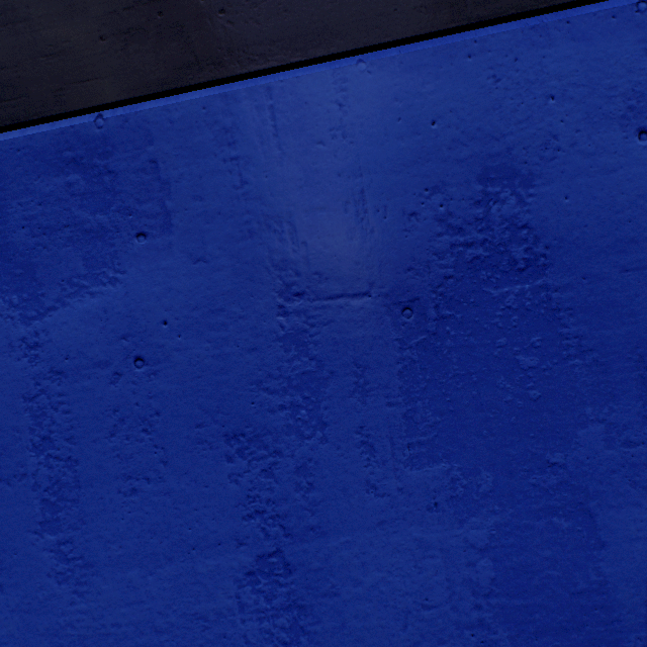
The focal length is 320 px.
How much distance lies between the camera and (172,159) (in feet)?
4.12

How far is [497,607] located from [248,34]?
92.1 inches

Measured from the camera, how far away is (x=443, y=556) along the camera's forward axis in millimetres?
1188

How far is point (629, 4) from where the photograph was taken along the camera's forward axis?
1.19 m

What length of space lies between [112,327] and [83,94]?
927 millimetres

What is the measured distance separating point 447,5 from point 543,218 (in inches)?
34.8

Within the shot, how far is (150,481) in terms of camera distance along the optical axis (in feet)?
4.07

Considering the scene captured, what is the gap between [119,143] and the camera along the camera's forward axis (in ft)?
4.16

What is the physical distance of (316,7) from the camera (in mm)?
1241

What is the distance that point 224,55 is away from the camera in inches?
49.4

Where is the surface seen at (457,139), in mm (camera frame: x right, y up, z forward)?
(501, 690, 1210)

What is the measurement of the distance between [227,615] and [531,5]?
2550 mm

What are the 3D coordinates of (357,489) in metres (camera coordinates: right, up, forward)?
(0.13, -0.62, 1.21)

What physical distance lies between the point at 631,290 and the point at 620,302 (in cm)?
6

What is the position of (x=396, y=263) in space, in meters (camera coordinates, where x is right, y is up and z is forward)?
(0.27, 0.23, 1.21)

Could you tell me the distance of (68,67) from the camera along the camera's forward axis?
4.21 feet

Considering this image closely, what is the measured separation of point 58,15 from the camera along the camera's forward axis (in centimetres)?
129

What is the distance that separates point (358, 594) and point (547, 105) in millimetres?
1942
